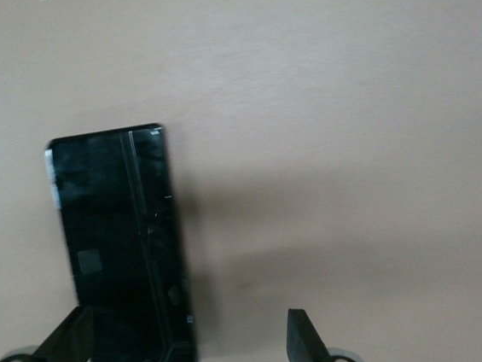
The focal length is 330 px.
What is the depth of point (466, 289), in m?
0.204
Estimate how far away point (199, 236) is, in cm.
20.8
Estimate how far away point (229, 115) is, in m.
0.195
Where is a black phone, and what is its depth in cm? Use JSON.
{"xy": [111, 183], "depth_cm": 19.4}
